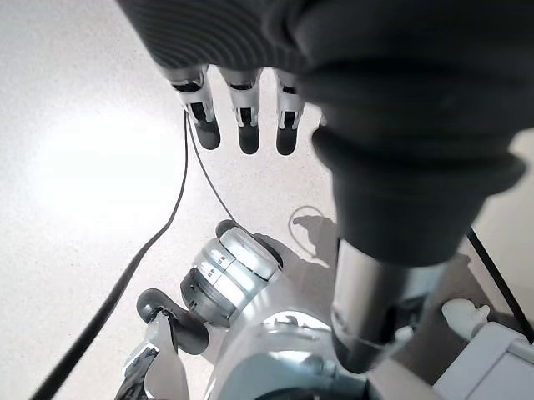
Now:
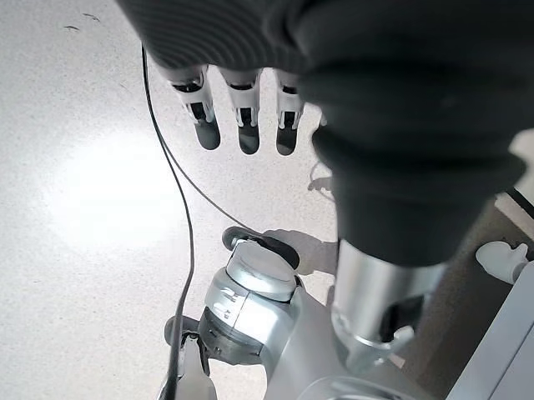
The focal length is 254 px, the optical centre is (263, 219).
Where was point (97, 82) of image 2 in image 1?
[142, 56]
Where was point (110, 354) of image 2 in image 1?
[72, 312]
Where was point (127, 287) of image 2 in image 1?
[110, 250]
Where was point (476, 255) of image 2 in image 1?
[442, 308]
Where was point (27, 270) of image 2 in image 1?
[18, 206]
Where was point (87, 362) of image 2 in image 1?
[46, 313]
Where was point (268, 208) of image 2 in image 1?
[265, 212]
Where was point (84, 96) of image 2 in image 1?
[126, 65]
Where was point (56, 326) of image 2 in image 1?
[27, 269]
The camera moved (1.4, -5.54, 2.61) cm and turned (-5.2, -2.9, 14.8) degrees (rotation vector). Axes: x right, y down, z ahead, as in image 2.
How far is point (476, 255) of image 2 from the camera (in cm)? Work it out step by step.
In image 1: (442, 308)
Lens distortion: small
Corrected for the turn = (442, 308) rotated by (5.2, 2.9, -14.8) degrees = (473, 235)
Shift in y = 235 - 255 = -20 px
Pixels from centre = 235 - 219 = 16 px
Depth = (focal length × move down - pixels from centre × move ahead) / shift = (254 × (-5.54) - 16 × 2.61) / (-20) = (-1407.16 - 41.76) / (-20) = -1448.92 / (-20) = 72.4 cm
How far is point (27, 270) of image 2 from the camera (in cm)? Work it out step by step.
In image 1: (18, 206)
Lens distortion: too large to triangulate
Depth ≈ 54.2 cm
